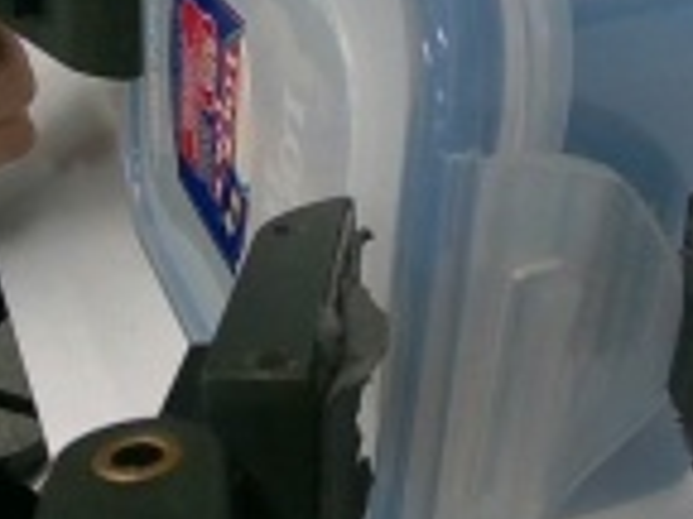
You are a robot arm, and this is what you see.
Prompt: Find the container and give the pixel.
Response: [474, 12]

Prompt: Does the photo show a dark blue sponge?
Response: no

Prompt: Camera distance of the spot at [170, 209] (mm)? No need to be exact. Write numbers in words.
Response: one hundred ninety millimetres

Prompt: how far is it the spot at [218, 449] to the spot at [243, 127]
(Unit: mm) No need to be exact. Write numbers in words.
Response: eighty millimetres

